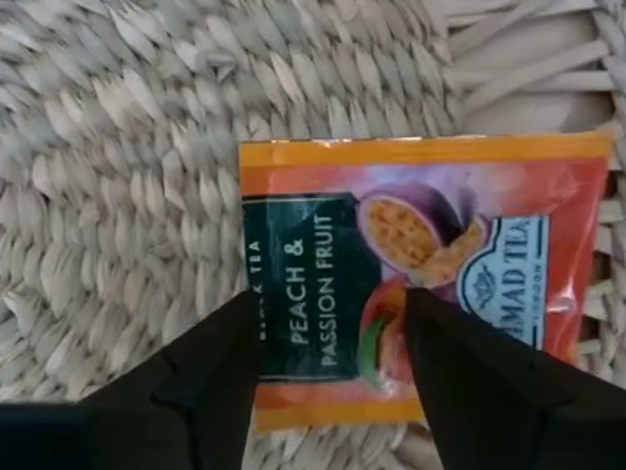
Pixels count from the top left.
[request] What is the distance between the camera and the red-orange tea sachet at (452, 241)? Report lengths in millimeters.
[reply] I'd say 98 mm.
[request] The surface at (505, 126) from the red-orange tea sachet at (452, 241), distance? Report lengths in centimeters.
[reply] 2.8 cm
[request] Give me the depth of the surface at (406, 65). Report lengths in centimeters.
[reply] Looks like 10.1 cm.
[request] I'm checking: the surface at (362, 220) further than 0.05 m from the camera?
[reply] yes
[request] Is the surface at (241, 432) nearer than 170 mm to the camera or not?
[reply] yes
